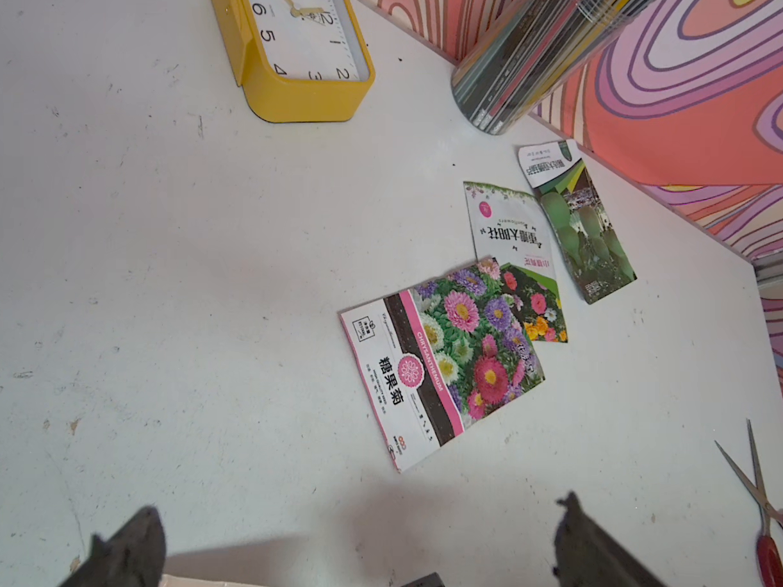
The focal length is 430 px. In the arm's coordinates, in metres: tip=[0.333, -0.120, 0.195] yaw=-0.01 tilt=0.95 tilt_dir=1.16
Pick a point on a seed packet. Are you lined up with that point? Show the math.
Seed packet: at (448, 363)
Where the gripper would land if lowered vertically: (199, 495)
Offset right in the picture ≈ 0.182 m
Offset up in the picture ≈ 0.088 m
Picture right, in the arm's axes = (cos(yaw), sin(yaw)) = (cos(-0.01), sin(-0.01)) = (1.000, -0.010)
Picture up, in the arm's axes = (-sin(yaw), cos(yaw)) = (0.010, 1.000)
Move = offset right × picture right + offset up × picture up = 0.182 × (1.000, -0.010) + 0.088 × (0.010, 1.000) = (0.183, 0.086) m
Target = tip + move = (0.333, -0.120) + (0.183, 0.086) = (0.516, -0.034) m
Length of the move = √(0.183² + 0.086²) = 0.202 m
Lined up (within 0.02 m)? 0.202 ≥ 0.02, so no
